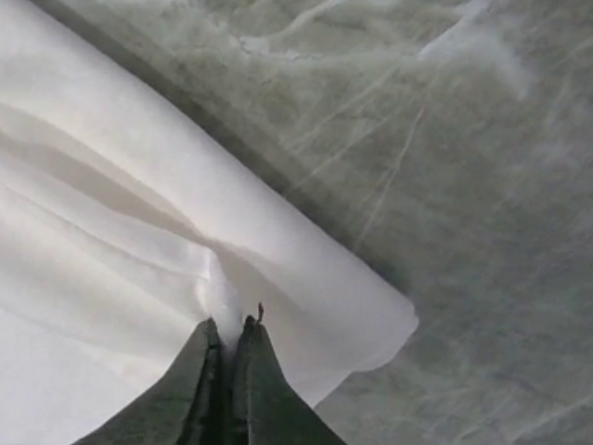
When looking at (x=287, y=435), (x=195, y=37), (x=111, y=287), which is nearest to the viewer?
(x=287, y=435)

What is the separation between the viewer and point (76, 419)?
0.644ft

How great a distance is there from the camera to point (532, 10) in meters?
0.130

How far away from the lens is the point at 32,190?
6.04 inches

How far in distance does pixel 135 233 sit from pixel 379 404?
0.086 metres

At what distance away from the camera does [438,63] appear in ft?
0.447

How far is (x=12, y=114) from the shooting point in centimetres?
14.5

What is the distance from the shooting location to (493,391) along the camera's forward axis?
0.591 feet

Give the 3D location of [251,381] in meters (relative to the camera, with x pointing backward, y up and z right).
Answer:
(-0.103, -0.026, -0.007)

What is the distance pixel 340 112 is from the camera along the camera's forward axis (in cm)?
14.2

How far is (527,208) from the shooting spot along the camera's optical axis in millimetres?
151

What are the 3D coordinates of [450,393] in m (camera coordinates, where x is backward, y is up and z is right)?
(-0.182, -0.048, 0.043)

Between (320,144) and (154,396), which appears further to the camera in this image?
(320,144)

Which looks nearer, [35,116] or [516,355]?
[35,116]

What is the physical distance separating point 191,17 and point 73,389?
11.7 centimetres

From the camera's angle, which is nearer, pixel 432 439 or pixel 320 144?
pixel 320 144

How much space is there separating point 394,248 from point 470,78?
44 millimetres

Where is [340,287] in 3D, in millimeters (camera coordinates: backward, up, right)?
(-158, -16, 10)

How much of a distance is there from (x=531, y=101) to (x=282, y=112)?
0.170ft

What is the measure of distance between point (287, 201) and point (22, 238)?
2.66 inches

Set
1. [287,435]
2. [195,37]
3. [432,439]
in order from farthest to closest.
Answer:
1. [432,439]
2. [195,37]
3. [287,435]

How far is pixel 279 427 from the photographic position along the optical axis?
0.085 m

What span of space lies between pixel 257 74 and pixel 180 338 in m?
0.070
